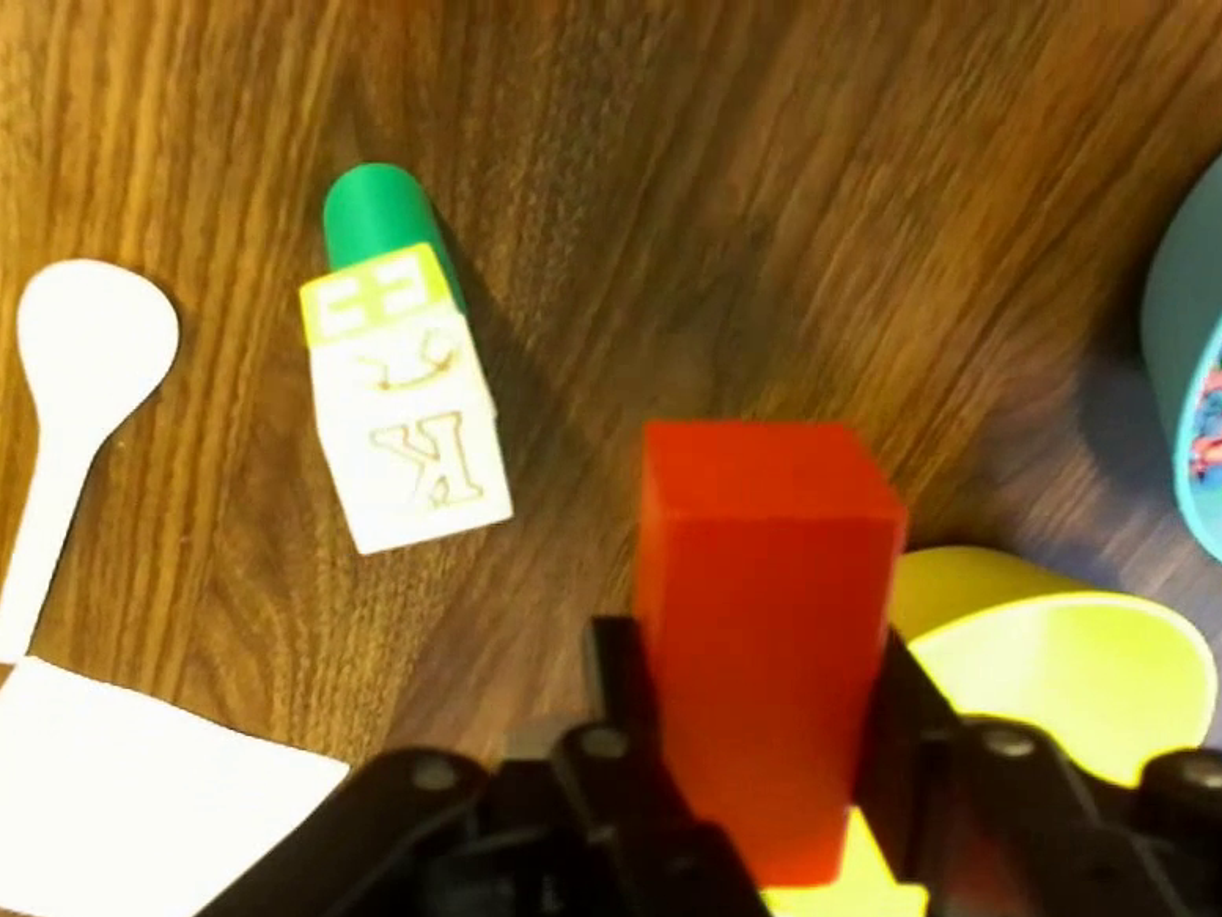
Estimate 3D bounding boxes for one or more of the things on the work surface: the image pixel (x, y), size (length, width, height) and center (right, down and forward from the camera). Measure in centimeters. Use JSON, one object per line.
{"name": "white block", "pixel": [404, 405], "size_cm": [3.0, 2.7, 12.3], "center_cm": [-5.0, -3.2, 25.1]}

